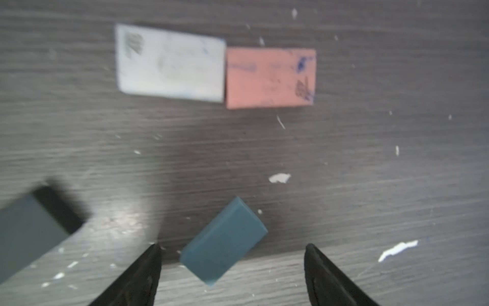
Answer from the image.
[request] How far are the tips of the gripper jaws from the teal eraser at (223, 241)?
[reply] Distance is 12 millimeters.
